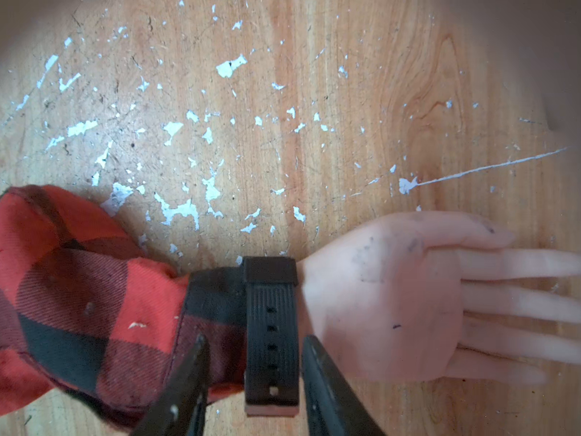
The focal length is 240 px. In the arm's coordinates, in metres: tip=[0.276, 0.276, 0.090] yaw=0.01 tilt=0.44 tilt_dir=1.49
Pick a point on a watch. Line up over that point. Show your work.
Watch: at (267, 397)
Where the gripper would land: (257, 346)
Offset right in the image ≈ 0.004 m
Offset up in the image ≈ -0.018 m
Image right, in the arm's axes = (cos(yaw), sin(yaw)) = (cos(0.01), sin(0.01)) = (1.000, 0.010)
Image up, in the arm's axes = (-sin(yaw), cos(yaw)) = (-0.010, 1.000)
Move = offset right × image right + offset up × image up = 0.004 × (1.000, 0.010) + (-0.018) × (-0.010, 1.000) = (0.004, -0.018) m
New position = tip + move = (0.276, 0.276) + (0.004, -0.018) = (0.280, 0.258) m
Length of the move = √(0.004² + (-0.018)²) = 0.018 m
Lined up before moving (within 0.02 m)? 0.018 < 0.02, so yes
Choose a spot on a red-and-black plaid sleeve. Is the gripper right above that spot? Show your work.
Red-and-black plaid sleeve: at (46, 305)
Where the gripper would land: (257, 346)
Offset right in the image ≈ -0.088 m
Offset up in the image ≈ 0.014 m
Image right, in the arm's axes = (cos(yaw), sin(yaw)) = (cos(0.01), sin(0.01)) = (1.000, 0.010)
Image up, in the arm's axes = (-sin(yaw), cos(yaw)) = (-0.010, 1.000)
Move = offset right × image right + offset up × image up = -0.088 × (1.000, 0.010) + 0.014 × (-0.010, 1.000) = (-0.088, 0.013) m
New position = tip + move = (0.276, 0.276) + (-0.088, 0.013) = (0.188, 0.289) m
Length of the move = √((-0.088)² + 0.013²) = 0.089 m
Lined up (within 0.02 m)? 0.089 ≥ 0.02, so no
